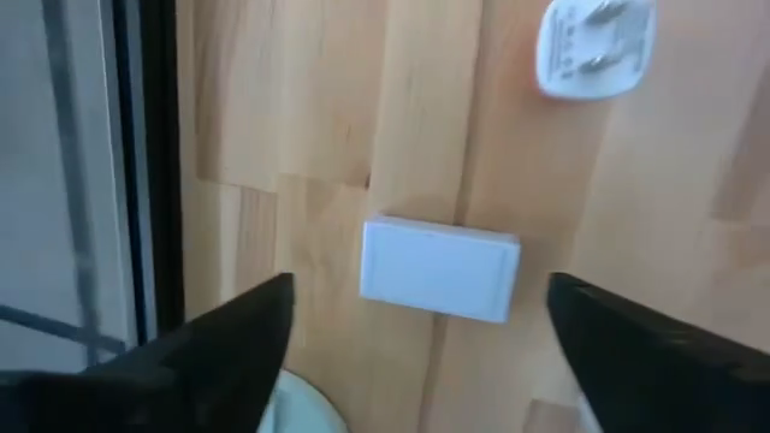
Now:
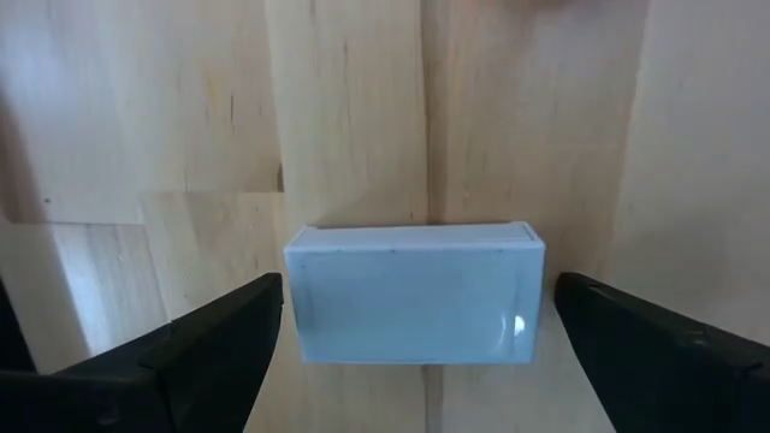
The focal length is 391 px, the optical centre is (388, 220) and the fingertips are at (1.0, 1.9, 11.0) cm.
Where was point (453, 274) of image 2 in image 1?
[462, 258]
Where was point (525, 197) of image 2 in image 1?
[516, 218]
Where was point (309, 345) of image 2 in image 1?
[366, 286]
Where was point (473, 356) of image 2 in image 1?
[465, 312]
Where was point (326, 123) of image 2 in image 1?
[402, 153]
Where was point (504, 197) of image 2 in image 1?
[503, 216]
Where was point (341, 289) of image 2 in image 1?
[394, 251]
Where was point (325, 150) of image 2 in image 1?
[400, 169]
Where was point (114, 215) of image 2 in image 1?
[260, 185]
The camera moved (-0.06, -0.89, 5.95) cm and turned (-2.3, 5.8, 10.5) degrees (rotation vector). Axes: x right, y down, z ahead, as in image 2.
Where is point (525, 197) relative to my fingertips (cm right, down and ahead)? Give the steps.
Match in image 1: (516, 218)
Lens distortion: small
With the camera's turn undone = (516, 218) rotated by (2.3, -5.8, -10.5) degrees = (470, 183)
Parallax in x = 470 - 525 = -55 px
Pixels from centre = 470 - 388 = 82 px
Depth = (focal length * move right - pixels from centre * move ahead) / parallax = (391 * (-0.06) - 82 * 5.95) / (-55) = (-23.46 - 487.9) / (-55) = -511.36 / (-55) = 9.3 cm
Right of the camera = (x - centre x) * depth / focal length = (525 - 388) * 9.3 / 391 = 3.3 cm
Down from the camera = (y - centre y) * depth / focal length = (197 - 220) * 9.3 / 391 = -0.5 cm
Offset = (right, down, depth) - fingertips = (3.3, -0.5, 9.3) - (1.0, 1.9, 11.0) = (2.3, -2.4, -1.7) cm
Between the fingers? no
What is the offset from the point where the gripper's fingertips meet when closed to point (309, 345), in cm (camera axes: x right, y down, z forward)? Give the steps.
Match in image 1: (366, 286)
Lens distortion: small
With the camera's turn undone = (366, 286) rotated by (2.3, -5.8, -10.5) degrees = (337, 277)
Parallax in y = 277 - 345 = -68 px
Pixels from centre = 277 - 220 = 57 px
Depth = (focal length * move down - pixels from centre * move ahead) / parallax = (391 * (-0.89) - 57 * 5.95) / (-68) = (-347.99 - 339.15) / (-68) = -687.14 / (-68) = 10.1 cm
Right of the camera = (x - centre x) * depth / focal length = (309 - 388) * 10.1 / 391 = -2.0 cm
Down from the camera = (y - centre y) * depth / focal length = (345 - 220) * 10.1 / 391 = 3.2 cm
Offset = (right, down, depth) - fingertips = (-2.0, 3.2, 10.1) - (1.0, 1.9, 11.0) = (-3.0, 1.3, -0.9) cm
Between the fingers? maybe
